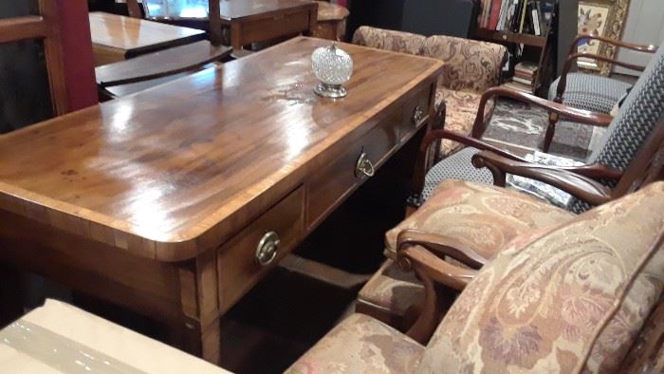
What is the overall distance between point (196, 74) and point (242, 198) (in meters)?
0.76

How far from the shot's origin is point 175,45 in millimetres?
2234

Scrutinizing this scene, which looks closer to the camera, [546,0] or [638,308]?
[638,308]

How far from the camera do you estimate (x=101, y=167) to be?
40.1 inches

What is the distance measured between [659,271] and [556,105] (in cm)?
158

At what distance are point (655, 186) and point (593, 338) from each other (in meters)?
0.27

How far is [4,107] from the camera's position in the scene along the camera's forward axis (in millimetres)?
1286

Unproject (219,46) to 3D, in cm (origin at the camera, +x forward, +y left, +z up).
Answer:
(229, 43, 53)

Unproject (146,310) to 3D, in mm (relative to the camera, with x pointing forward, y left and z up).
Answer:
(971, 300, -200)

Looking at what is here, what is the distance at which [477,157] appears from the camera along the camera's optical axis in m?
1.67

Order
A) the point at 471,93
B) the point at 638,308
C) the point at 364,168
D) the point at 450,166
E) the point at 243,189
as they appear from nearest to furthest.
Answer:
the point at 638,308, the point at 243,189, the point at 364,168, the point at 450,166, the point at 471,93

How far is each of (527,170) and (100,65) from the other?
1455 mm

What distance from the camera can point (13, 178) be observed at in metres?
0.96

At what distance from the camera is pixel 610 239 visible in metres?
0.68

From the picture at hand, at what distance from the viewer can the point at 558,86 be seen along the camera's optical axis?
2953 mm

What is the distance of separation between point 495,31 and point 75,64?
10.4 feet

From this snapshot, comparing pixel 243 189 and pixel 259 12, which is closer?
pixel 243 189

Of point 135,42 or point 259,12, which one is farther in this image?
point 259,12

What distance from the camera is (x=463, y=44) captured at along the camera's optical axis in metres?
2.91

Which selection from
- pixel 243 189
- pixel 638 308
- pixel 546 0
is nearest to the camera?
pixel 638 308

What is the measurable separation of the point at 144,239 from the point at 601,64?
4.66 m

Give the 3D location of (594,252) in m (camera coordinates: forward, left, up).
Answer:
(0.67, -0.29, -0.07)

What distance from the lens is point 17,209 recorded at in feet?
2.99
